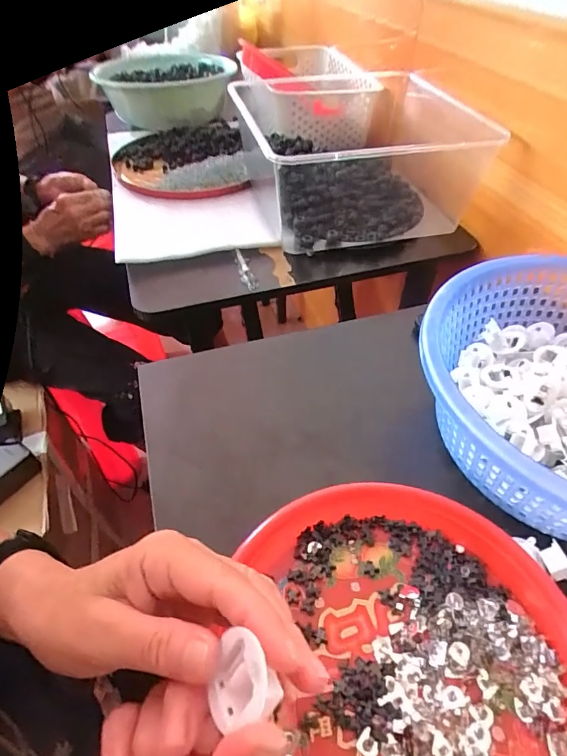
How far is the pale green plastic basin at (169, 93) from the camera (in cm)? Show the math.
Edges: (88, 75), (237, 69)
Real size ~ 29.7 cm
Size in pixels = sqrt((237 - 88)**2 + (75 - 69)**2) = 149 px
Focal length ~ 440 px
Depth = focal length * real size / size in pixels = 440 * 29.7 / 149 = 87.7 cm
